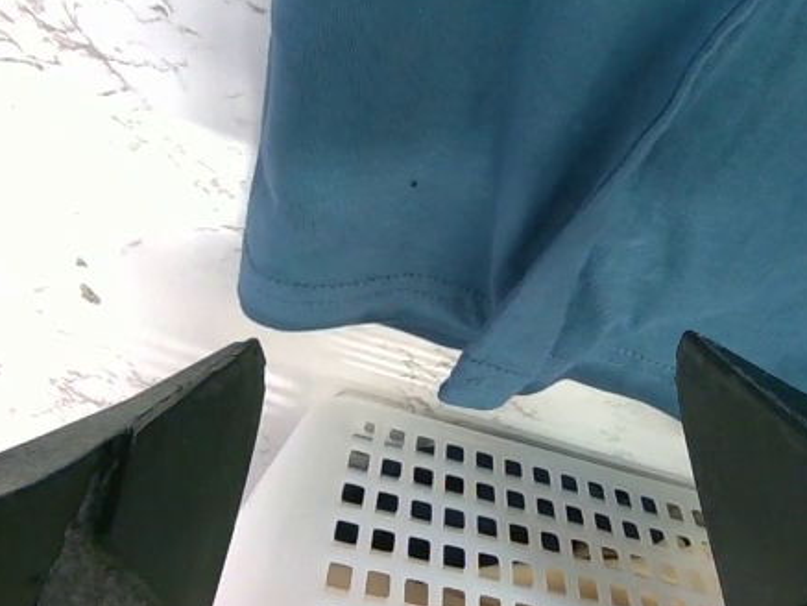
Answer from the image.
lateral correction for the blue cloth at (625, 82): Right.
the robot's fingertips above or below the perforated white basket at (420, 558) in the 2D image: Above.
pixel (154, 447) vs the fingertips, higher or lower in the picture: Lower.
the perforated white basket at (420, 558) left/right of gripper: Left.
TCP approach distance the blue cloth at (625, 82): 5.1 cm.
